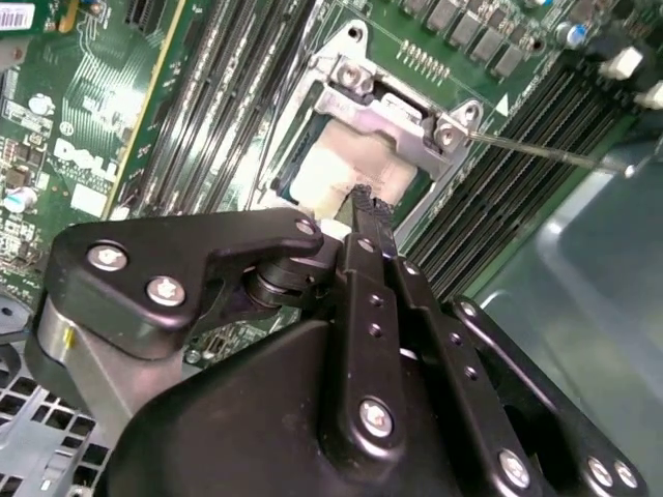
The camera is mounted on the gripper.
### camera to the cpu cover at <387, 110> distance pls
0.152 meters

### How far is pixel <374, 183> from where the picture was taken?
0.172 meters

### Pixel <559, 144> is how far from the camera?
0.171 meters

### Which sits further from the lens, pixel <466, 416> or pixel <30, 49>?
pixel <30, 49>

